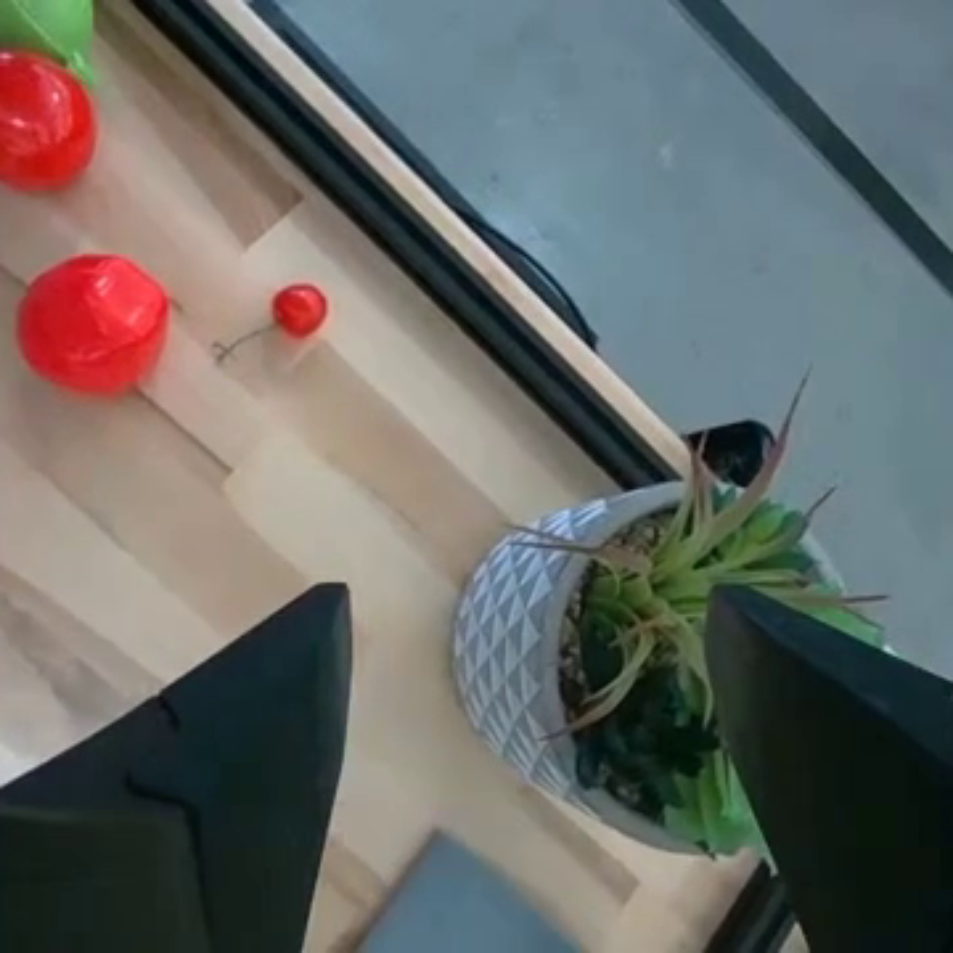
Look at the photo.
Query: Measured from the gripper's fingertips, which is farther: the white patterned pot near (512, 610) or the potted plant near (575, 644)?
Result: The white patterned pot
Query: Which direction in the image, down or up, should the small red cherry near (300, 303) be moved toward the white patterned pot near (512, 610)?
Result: Down
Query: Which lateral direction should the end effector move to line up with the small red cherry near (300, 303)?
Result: Left
